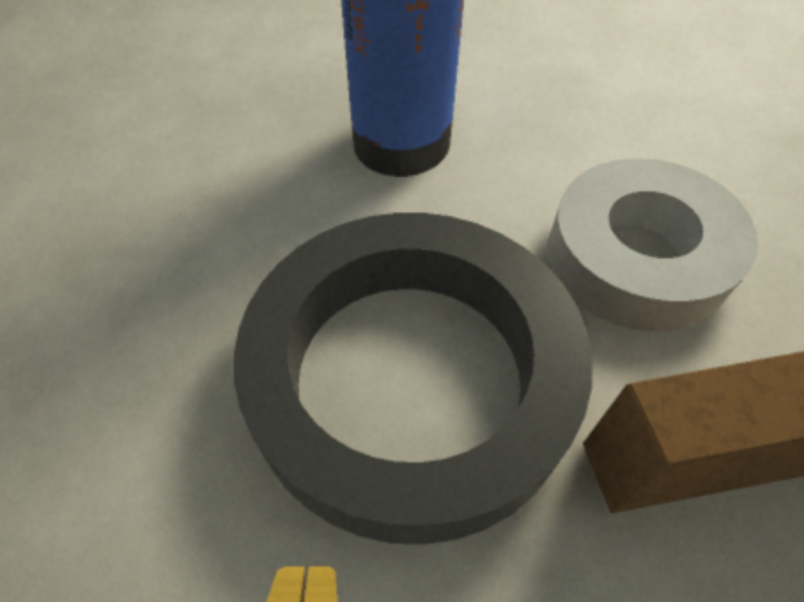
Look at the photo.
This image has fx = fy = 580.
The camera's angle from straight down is 35 deg.
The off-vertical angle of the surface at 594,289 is 0 deg.
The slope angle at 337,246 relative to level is 0 deg.
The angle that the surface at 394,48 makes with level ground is 90 deg.
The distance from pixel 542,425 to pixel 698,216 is 10.6 centimetres.
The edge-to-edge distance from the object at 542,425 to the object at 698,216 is 1.4 centimetres.
